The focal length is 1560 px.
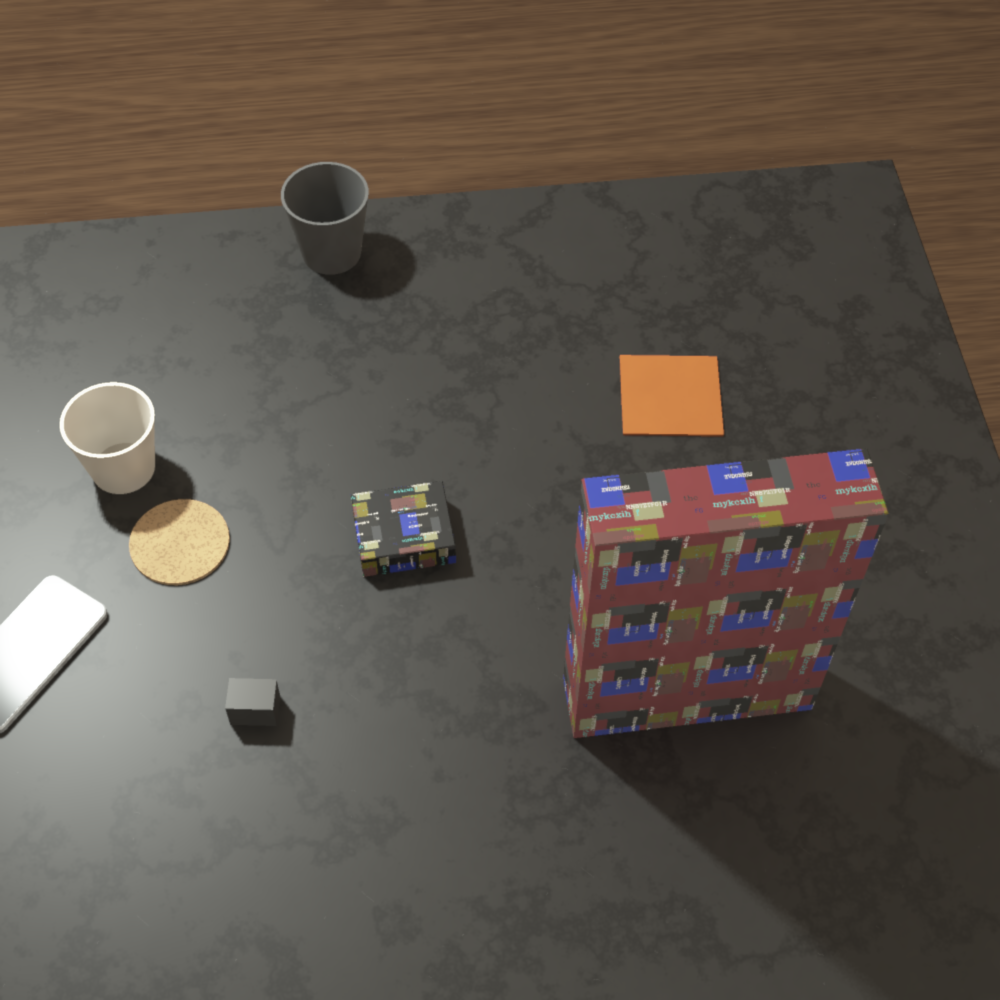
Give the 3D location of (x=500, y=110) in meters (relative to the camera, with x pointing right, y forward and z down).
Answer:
(0.001, 2.651, -0.661)

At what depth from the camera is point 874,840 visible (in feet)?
4.13

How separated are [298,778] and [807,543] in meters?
0.47

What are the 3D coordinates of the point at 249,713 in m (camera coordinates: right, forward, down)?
(-0.207, 1.293, 0.177)

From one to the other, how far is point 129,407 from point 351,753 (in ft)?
1.28

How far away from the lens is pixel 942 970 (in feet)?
3.94

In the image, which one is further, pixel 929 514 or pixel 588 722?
pixel 929 514

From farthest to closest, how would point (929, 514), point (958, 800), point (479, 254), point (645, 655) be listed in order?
point (479, 254), point (929, 514), point (958, 800), point (645, 655)

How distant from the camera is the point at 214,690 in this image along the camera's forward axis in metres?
1.33

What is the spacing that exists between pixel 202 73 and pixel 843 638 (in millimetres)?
1780

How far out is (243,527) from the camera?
1421 millimetres

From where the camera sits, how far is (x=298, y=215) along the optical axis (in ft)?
5.19

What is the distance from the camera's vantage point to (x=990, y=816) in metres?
1.27

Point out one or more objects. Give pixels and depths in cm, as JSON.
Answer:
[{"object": "block", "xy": [252, 702], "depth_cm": 128.9}, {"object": "cup", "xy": [110, 431], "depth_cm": 145.3}]

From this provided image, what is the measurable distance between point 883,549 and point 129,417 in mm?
700

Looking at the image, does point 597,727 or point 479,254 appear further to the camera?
point 479,254

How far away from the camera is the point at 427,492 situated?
1.41 metres

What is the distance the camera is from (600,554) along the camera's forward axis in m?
1.07
